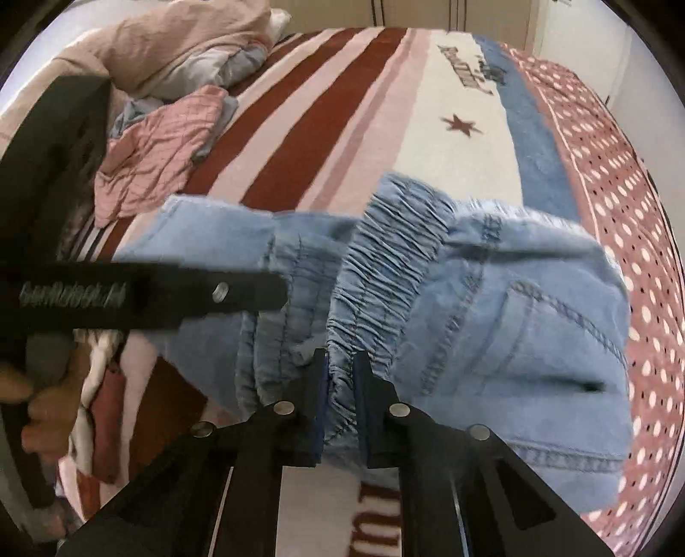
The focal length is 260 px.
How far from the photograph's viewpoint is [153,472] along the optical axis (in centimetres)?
4.5

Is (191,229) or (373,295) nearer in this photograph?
(373,295)

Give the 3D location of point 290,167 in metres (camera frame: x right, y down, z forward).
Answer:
(-0.051, -0.139, 0.268)

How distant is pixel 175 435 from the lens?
0.17 m

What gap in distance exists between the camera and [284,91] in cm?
36.2

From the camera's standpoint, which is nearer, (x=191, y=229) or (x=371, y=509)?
(x=371, y=509)

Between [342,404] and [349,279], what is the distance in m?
0.06

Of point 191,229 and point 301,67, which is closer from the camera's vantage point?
point 191,229

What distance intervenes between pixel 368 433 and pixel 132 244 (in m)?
0.39

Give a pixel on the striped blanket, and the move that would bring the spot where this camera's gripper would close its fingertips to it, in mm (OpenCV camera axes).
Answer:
(343, 107), offset (8, -294, 174)

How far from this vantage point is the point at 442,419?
0.422ft

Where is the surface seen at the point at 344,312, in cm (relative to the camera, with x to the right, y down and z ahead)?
(0.4, 1.0, 13.3)

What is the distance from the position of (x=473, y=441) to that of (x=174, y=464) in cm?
8.6

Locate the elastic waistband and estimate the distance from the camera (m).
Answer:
(385,257), 0.136 m

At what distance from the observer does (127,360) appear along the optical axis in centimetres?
20.7

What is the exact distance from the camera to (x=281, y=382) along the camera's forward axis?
14.5 centimetres

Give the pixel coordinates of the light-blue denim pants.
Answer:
(492, 300)

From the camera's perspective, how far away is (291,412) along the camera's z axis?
7.5cm

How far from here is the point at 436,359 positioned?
0.13 metres

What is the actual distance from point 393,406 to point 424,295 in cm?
7.5
